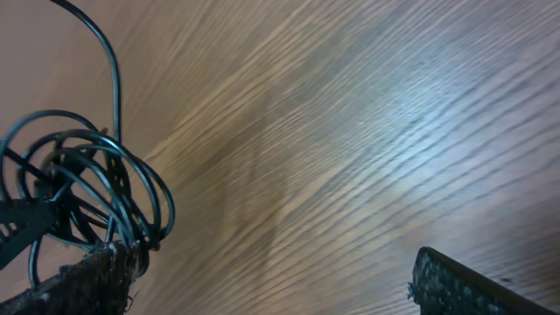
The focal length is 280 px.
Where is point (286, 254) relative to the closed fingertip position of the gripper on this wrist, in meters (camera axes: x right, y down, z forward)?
(0.010, 0.065, 0.195)

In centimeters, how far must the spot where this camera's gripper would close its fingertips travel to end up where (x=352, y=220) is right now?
17.5

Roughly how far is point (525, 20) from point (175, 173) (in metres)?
0.386

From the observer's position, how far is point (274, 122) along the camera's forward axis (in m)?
0.305

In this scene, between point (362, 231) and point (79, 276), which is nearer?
point (79, 276)

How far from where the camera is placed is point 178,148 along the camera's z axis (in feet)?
1.275

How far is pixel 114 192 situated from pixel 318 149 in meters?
0.175

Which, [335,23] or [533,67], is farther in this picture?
[335,23]

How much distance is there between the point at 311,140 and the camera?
280mm

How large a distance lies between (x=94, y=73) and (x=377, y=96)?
533 mm

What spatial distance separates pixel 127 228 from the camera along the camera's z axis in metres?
0.178

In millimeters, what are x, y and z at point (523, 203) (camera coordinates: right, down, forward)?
(167, 32, 191)

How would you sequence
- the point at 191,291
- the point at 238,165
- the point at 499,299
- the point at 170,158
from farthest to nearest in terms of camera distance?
the point at 170,158, the point at 191,291, the point at 238,165, the point at 499,299

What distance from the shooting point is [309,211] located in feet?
0.911

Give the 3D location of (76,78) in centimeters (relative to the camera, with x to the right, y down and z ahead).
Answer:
(-41.1, -15.9, 57.6)

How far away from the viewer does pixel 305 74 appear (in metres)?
0.286

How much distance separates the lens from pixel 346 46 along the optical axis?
264 millimetres

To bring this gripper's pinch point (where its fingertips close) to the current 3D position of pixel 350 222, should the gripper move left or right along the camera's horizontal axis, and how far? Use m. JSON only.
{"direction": "right", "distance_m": 0.066}

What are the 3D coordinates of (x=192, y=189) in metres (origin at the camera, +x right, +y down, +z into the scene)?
(-0.110, 0.043, 0.370)

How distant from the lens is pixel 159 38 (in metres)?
0.423

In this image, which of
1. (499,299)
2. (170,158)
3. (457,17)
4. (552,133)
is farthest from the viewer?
(170,158)

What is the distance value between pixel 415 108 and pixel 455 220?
0.092 metres

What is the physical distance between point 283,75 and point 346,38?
7.2cm

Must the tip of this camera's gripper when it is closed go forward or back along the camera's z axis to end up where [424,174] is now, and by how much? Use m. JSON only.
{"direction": "forward", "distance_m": 0.130}

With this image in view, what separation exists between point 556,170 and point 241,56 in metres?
0.297

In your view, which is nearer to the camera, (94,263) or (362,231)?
(94,263)

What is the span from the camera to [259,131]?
12.38 inches
